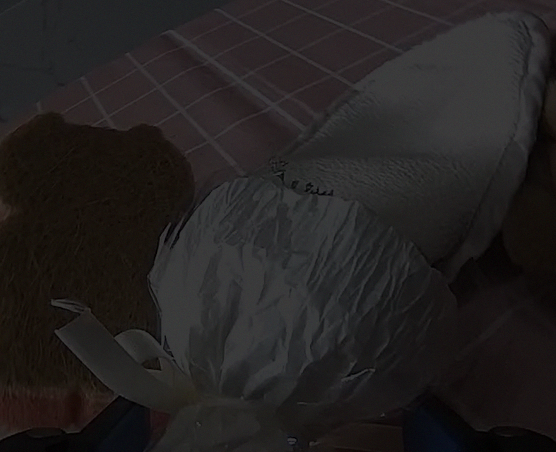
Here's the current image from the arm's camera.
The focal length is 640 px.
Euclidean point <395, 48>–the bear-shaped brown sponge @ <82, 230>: 21 cm
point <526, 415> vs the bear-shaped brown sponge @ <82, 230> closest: point <526, 415>
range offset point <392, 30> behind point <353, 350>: 22 cm
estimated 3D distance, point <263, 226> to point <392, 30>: 24 cm
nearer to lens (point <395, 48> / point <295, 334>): point <295, 334>
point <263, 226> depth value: 14 cm
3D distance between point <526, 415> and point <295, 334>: 8 cm
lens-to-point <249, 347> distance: 13 cm
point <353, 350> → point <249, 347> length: 2 cm
